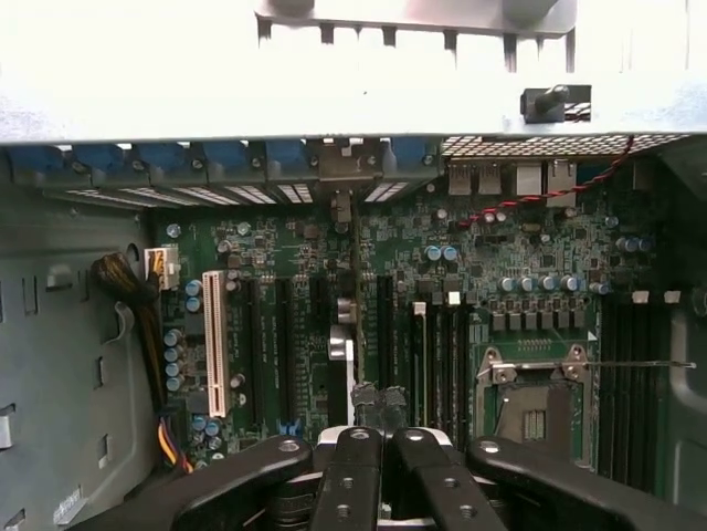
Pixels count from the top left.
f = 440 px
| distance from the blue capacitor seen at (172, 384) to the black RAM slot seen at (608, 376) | 27.2 centimetres |
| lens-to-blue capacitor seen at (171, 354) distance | 25.7 centimetres |
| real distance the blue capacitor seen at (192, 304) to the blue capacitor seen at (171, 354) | 3.2 centimetres |
